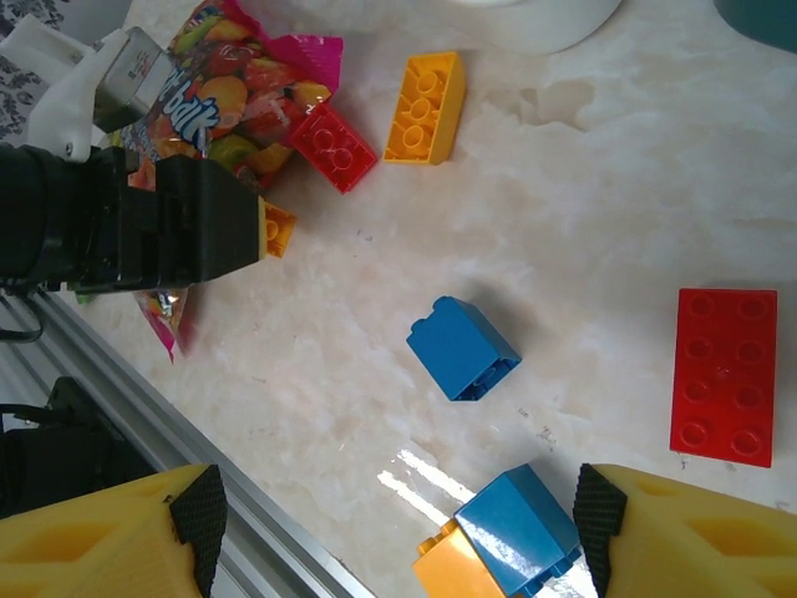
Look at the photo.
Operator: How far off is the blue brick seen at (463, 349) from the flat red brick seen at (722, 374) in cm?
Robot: 10.1 cm
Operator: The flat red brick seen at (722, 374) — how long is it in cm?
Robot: 6.3 cm
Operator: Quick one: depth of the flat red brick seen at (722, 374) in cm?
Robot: 18.0 cm
